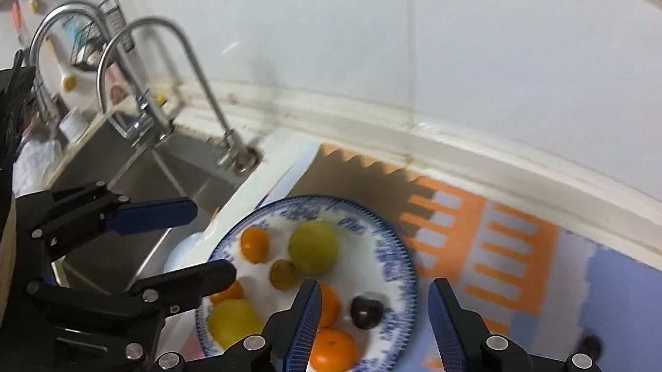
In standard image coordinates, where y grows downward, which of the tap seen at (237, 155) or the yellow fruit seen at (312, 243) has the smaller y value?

the tap

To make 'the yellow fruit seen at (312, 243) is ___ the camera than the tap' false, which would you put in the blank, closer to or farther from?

farther from

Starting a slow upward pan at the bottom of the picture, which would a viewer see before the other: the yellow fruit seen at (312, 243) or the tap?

the yellow fruit

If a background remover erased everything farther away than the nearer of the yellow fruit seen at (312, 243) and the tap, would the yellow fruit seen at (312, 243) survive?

yes

